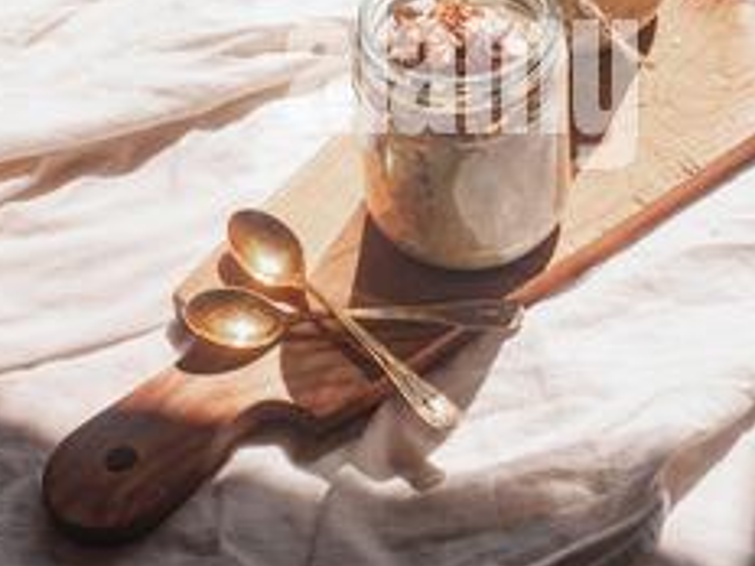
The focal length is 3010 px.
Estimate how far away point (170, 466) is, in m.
1.107
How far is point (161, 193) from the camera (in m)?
1.227
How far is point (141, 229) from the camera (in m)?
1.208
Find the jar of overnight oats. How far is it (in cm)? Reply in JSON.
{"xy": [463, 108], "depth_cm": 110.6}
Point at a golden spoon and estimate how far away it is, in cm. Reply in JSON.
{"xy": [274, 320], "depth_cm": 114.3}
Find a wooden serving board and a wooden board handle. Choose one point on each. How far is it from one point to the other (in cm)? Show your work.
Wooden serving board: pixel (317, 378), depth ~ 113.3 cm
Wooden board handle: pixel (154, 447), depth ~ 111.2 cm
Gap in the image plane ~ 6.4 cm
Depth gap = 113.3 - 111.2 = 2.1 cm
Total distance = sqrt(gap in the image plane**2 + depth gap**2) = sqrt(6.4**2 + 2.1**2) = 6.7 cm
